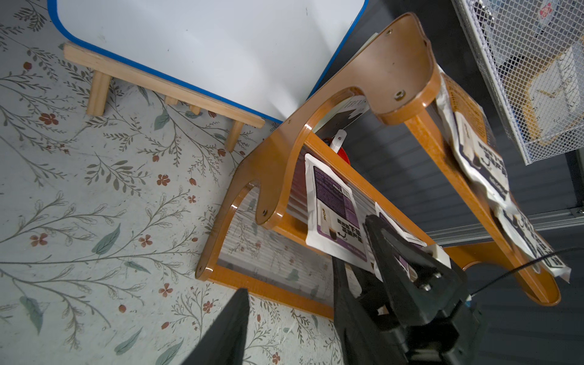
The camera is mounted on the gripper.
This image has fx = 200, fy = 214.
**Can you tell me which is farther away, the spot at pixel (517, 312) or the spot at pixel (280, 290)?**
That would be the spot at pixel (517, 312).

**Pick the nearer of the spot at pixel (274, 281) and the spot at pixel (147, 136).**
That's the spot at pixel (147, 136).

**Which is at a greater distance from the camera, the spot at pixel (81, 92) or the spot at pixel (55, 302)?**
The spot at pixel (81, 92) is more distant.

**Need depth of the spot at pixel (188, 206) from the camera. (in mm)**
303 millimetres from the camera.

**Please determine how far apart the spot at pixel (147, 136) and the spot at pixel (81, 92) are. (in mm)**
That's roughly 84 millimetres.

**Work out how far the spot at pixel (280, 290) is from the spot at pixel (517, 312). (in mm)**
I get 716 millimetres.

